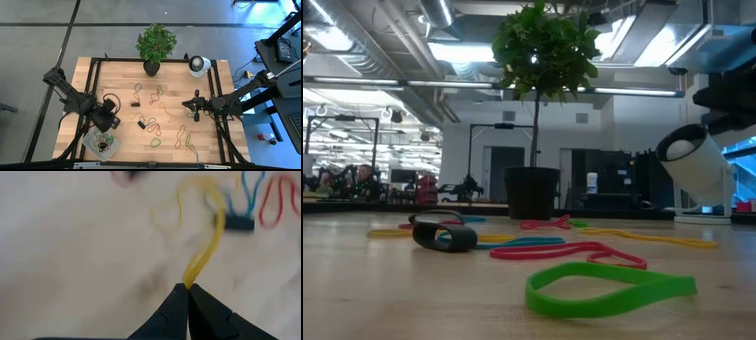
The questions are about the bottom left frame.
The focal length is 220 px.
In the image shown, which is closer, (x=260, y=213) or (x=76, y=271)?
(x=76, y=271)

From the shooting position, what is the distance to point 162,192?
0.285 metres

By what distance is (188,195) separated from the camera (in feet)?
0.952

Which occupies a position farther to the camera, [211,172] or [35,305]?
[211,172]

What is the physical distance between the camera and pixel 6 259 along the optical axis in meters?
0.255

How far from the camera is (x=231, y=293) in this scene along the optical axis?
0.978 feet

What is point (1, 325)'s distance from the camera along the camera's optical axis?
9.97 inches

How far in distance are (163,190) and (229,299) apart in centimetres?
17.3

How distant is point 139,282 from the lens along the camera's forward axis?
0.914ft

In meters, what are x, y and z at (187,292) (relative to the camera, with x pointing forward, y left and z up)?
(0.093, -0.016, -0.016)

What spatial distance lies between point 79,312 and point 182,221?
173mm

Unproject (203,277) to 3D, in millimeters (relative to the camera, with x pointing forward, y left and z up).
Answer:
(292, -72, -30)

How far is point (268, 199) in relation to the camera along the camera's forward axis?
12.17 inches

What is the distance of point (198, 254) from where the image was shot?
0.291 m

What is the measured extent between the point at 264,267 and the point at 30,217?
0.315 m

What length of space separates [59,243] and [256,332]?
9.81 inches

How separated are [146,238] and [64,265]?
105 mm

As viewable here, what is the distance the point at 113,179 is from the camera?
0.903 feet

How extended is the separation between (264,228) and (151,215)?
165 mm

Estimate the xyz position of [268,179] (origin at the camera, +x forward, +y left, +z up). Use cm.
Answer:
(31.0, -17.3, 11.1)
